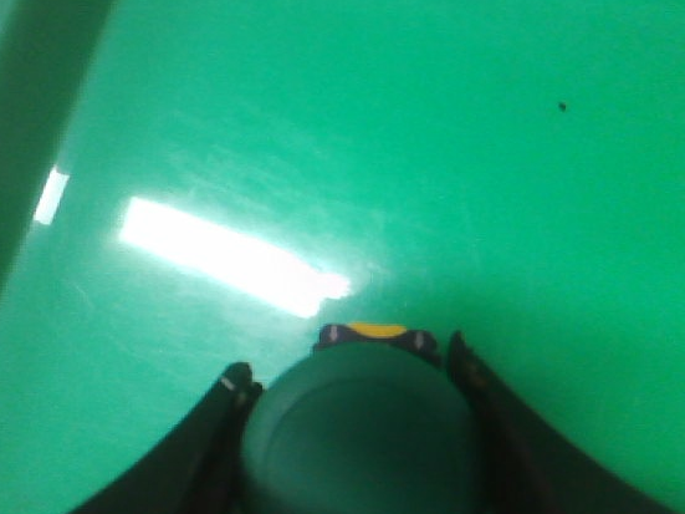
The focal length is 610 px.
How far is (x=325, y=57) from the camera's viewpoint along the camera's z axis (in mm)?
192

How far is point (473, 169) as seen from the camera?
18.5cm

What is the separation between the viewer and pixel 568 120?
185 mm

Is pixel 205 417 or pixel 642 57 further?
pixel 642 57

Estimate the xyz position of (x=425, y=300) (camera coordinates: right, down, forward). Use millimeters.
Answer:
(25, 13, 183)

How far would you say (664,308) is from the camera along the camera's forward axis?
17.8cm

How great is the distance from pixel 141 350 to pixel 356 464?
0.11m

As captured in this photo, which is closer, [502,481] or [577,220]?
[502,481]

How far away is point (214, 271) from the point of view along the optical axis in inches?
7.33

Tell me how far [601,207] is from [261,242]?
0.335 ft

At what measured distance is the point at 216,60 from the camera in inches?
7.62

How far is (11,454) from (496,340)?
14.5cm

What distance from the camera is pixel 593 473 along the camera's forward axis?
0.249 ft

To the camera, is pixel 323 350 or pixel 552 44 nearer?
pixel 323 350

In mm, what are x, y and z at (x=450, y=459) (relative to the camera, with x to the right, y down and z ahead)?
(16, 30, 92)

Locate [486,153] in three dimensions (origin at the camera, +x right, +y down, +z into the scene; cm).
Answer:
(4.4, -3.1, 18.5)

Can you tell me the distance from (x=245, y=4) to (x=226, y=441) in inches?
5.97

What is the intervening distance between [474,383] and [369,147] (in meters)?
0.10

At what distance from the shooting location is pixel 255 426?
0.10 meters

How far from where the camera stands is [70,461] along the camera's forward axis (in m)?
0.18

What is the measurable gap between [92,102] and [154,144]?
0.079 ft
